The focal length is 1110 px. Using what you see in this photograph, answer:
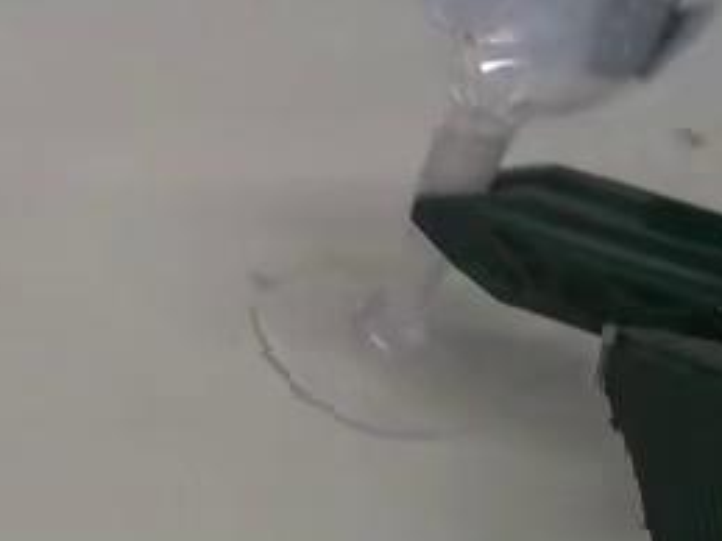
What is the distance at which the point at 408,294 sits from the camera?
310 mm

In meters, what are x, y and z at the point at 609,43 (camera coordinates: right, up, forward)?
(0.047, 0.044, 0.224)

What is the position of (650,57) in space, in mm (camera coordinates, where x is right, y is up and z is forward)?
(56, 42, 228)

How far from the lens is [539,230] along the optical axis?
259 mm

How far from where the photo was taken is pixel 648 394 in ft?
0.334

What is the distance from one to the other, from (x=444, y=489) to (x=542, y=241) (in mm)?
68

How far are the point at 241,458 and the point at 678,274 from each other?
107mm

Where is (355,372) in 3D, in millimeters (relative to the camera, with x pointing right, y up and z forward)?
(-2, -28, 305)

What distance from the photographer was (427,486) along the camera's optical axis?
280 mm

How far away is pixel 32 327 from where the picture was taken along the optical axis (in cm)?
27.6

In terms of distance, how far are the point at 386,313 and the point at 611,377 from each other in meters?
0.219

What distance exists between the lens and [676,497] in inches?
3.82

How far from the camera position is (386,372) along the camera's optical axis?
30.9 cm

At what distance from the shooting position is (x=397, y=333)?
0.323 metres

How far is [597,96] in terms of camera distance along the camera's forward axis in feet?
0.775
